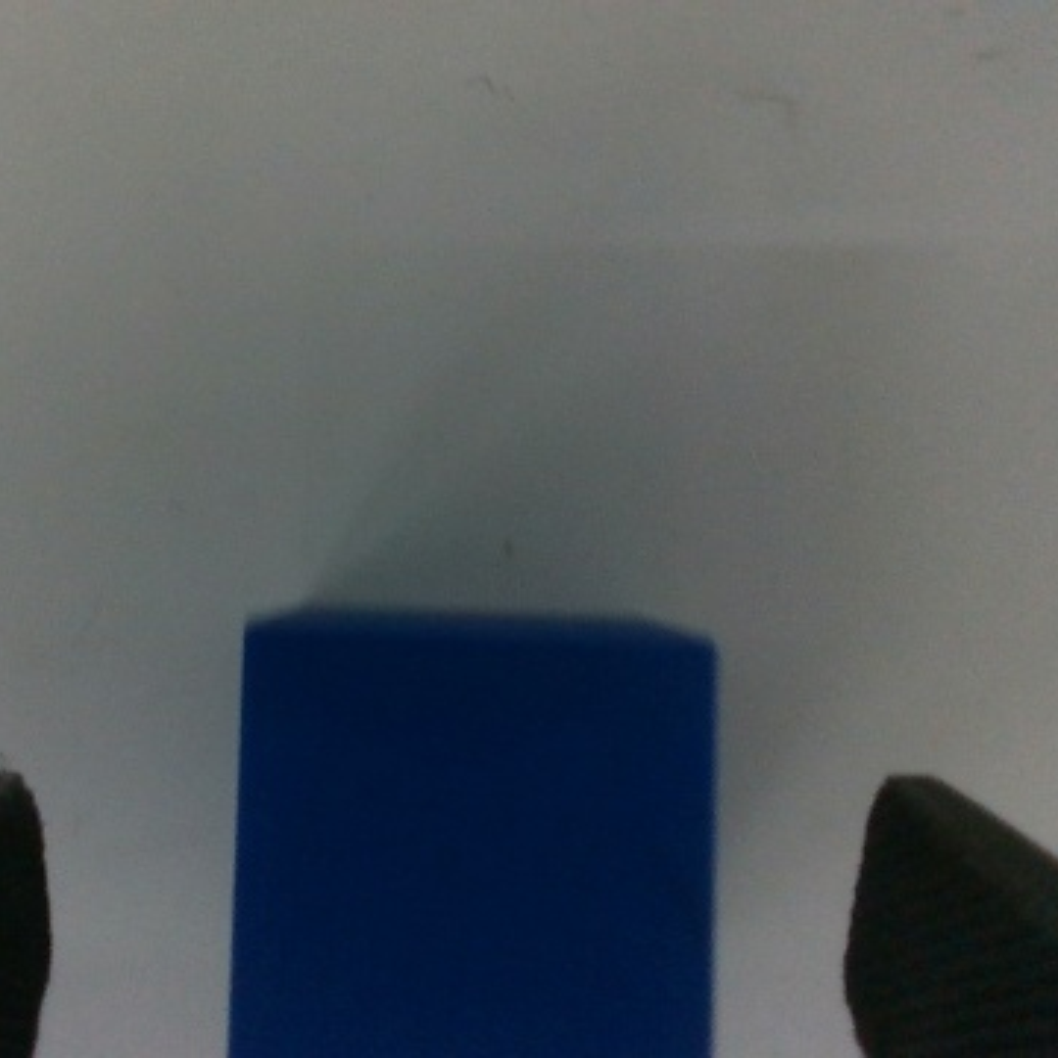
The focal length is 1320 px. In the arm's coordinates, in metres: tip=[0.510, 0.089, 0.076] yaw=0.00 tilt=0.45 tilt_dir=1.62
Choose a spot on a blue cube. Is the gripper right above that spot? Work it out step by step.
Blue cube: at (480, 833)
Spot straight below the gripper: (433, 870)
Offset right in the picture ≈ 0.005 m
Offset up in the picture ≈ 0.004 m
Picture right, in the arm's axes = (cos(yaw), sin(yaw)) = (cos(0.00), sin(0.00)) = (1.000, 0.000)
Picture up, in the arm's axes = (-sin(yaw), cos(yaw)) = (0.000, 1.000)
Move = offset right × picture right + offset up × picture up = 0.005 × (1.000, 0.000) + 0.004 × (0.000, 1.000) = (0.005, 0.004) m
Goal = tip + move = (0.510, 0.089) + (0.005, 0.004) = (0.515, 0.093) m
Length of the move = √(0.005² + 0.004²) = 0.006 m
Lined up (within 0.02 m)? 0.006 < 0.02, so yes
